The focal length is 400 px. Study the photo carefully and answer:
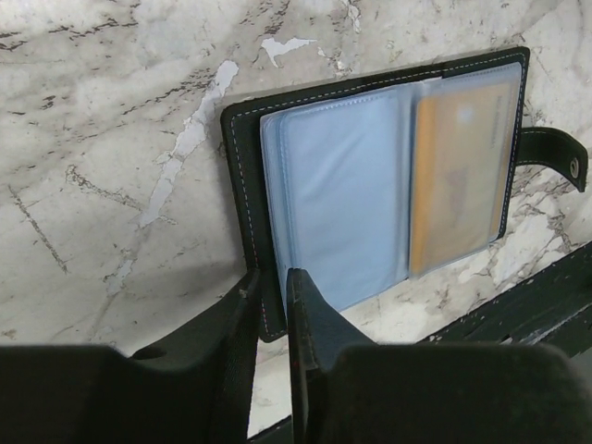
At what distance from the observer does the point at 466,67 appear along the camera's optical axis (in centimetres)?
17.4

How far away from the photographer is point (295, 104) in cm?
14.2

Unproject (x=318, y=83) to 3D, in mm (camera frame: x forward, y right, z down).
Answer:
(150, 8, -52)

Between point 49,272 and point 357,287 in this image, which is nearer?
point 49,272

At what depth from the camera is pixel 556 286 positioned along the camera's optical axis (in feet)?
0.989

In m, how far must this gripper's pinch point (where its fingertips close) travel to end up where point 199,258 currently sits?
0.030

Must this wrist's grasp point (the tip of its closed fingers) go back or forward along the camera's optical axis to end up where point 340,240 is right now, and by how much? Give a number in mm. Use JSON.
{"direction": "forward", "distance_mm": 20}

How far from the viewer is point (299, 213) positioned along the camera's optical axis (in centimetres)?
15.4

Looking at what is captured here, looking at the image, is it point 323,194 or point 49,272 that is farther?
point 323,194

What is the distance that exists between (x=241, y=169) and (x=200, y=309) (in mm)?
61

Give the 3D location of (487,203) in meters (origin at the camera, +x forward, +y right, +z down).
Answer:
(0.208, 0.100, -0.009)

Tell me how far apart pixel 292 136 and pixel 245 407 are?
87 millimetres

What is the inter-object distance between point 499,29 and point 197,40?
14.0 cm

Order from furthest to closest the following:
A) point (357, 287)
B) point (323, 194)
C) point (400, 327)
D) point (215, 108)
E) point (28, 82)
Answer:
point (400, 327) > point (357, 287) > point (323, 194) > point (215, 108) > point (28, 82)

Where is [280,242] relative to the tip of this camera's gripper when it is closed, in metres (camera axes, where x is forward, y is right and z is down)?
(0.005, 0.002, -0.012)

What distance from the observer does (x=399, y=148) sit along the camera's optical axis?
0.548ft

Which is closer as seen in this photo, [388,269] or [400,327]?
[388,269]

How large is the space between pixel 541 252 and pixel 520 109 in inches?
4.80

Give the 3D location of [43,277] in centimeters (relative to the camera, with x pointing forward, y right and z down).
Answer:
(12.8, -8.2, 1.8)

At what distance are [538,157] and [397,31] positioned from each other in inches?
4.50

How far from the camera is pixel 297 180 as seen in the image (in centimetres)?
14.8

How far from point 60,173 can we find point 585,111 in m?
0.278

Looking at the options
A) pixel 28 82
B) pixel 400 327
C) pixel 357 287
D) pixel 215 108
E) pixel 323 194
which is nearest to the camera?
pixel 28 82

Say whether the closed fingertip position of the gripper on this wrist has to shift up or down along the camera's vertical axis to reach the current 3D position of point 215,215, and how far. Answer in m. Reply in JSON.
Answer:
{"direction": "up", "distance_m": 0.023}

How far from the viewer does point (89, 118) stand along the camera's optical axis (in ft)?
0.391

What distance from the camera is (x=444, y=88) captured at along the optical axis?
0.168m

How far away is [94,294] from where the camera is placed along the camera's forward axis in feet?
0.454
